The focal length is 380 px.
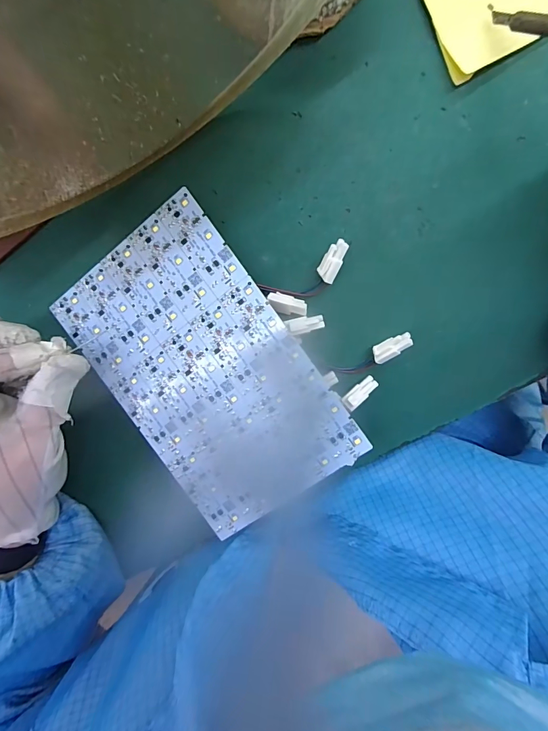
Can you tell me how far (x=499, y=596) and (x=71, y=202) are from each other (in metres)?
0.30

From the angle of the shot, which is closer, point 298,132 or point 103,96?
point 103,96

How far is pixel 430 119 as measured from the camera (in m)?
0.22

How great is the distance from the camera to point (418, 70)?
0.21 metres

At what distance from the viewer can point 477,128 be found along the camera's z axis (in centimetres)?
21.8

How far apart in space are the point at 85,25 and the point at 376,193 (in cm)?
16.7

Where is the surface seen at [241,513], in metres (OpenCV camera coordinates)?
(-0.022, 0.098, 0.249)

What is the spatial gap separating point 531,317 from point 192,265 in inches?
8.37

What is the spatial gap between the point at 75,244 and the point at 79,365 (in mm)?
94

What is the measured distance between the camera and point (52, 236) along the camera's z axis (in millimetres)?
249

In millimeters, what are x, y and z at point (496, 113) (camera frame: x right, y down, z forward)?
(129, -146, 217)

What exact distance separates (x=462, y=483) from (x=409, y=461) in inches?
1.39

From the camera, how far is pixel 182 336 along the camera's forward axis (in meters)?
0.23

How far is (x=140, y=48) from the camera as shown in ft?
0.60

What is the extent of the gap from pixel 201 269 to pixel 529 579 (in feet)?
0.79

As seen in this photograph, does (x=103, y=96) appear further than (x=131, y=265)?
No

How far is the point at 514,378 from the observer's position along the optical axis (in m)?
0.24

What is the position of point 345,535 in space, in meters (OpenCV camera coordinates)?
(0.043, 0.102, 0.225)

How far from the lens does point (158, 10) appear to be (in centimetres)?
17.4

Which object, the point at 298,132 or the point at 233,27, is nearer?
the point at 233,27

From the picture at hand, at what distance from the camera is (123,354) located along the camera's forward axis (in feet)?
0.80
